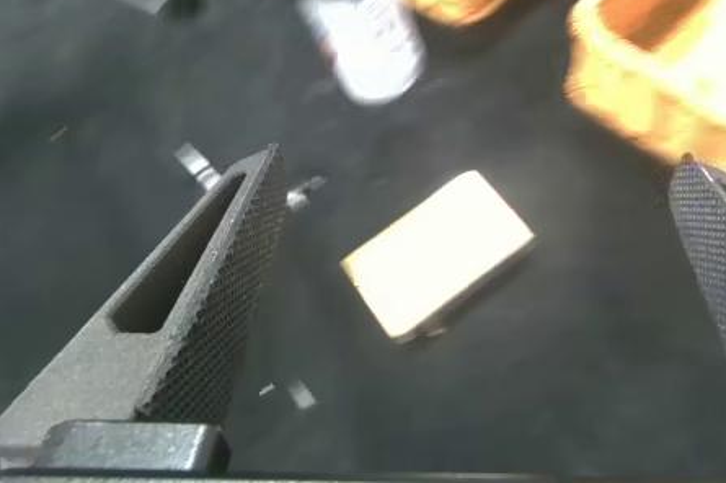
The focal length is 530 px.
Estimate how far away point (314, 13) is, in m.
0.30
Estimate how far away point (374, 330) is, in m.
0.33
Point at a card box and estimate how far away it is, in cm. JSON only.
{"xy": [441, 250], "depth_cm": 32.5}
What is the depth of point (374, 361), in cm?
31.7
